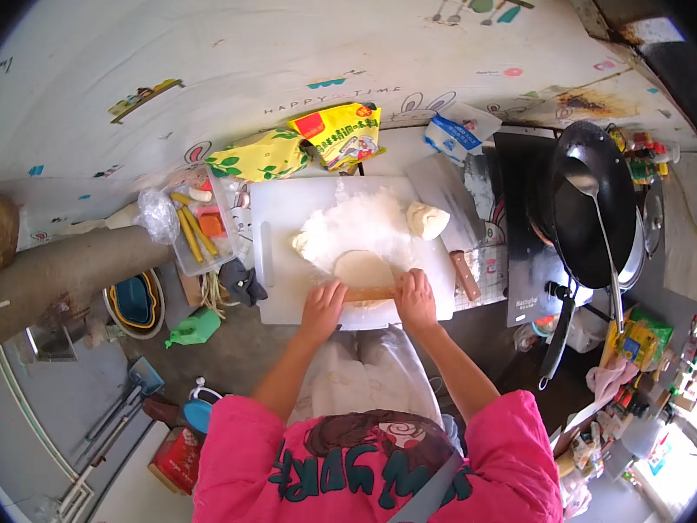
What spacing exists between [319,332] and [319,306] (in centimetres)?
4.9

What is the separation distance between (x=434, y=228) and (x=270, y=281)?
14.20 inches

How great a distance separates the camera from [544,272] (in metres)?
0.503

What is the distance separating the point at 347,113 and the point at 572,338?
1458 mm

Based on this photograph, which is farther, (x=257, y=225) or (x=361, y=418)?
(x=257, y=225)

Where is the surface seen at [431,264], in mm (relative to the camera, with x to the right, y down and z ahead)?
(178, 5, 557)

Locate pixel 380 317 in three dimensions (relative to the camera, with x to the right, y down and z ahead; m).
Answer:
(0.071, 0.125, 0.585)

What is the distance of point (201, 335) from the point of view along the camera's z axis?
105.2 cm

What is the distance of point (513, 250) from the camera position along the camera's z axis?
1.605 ft

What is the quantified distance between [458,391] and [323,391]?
23.2cm

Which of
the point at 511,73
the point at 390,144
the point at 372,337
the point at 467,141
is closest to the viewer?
the point at 511,73

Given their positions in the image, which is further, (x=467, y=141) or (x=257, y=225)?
(x=257, y=225)

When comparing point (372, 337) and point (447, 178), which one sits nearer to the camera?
point (447, 178)

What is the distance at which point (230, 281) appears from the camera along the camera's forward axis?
22.19 inches

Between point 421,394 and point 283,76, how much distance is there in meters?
0.525

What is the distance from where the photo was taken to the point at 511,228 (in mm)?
482

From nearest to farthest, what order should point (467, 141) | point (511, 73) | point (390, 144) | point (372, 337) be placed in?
point (511, 73) < point (467, 141) < point (390, 144) < point (372, 337)

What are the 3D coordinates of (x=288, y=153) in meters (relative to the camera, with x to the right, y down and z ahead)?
(-0.091, -0.167, 0.382)

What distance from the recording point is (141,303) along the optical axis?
0.785 metres

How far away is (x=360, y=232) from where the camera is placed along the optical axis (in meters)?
0.542

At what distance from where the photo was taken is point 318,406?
0.400 m

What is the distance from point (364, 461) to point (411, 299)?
0.318 metres

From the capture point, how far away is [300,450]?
26.0 cm
